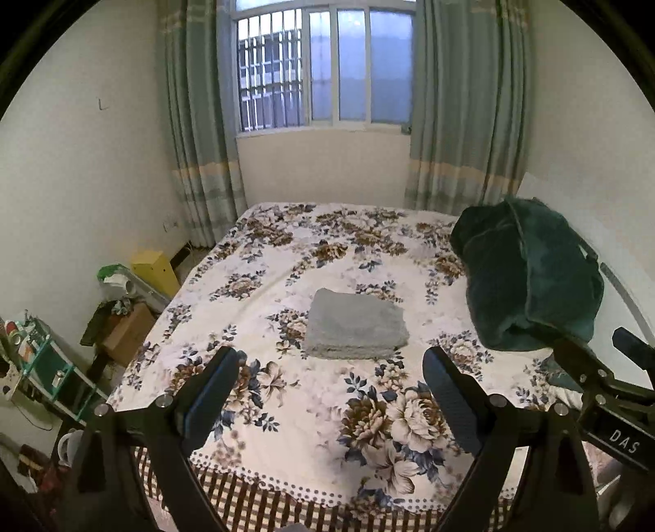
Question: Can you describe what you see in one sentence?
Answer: Two black robot arms reach toward a bed with a flowered cover, on which lie a folded grey cloth and a dark green bundle of fabric, with a curtained window behind and clutter on the floor to the left.

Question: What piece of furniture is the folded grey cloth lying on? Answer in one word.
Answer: Bed

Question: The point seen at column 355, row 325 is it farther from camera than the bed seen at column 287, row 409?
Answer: yes

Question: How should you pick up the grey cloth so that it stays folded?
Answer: Grip all its layers together from opposite sides with both arms and lift it slowly while keeping it level.

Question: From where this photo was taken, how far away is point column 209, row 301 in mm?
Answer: 908

